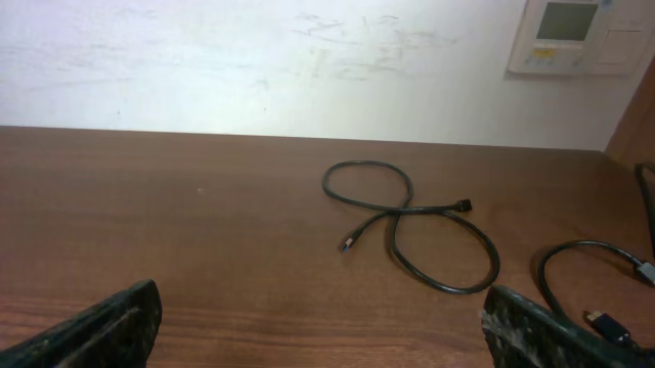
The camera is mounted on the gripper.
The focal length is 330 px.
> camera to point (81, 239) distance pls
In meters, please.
0.36 meters.
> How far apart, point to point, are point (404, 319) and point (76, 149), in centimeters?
56 centimeters.
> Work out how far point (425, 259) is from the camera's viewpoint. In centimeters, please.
36 centimeters.
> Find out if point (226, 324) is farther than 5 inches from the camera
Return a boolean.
True
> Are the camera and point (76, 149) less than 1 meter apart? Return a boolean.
True
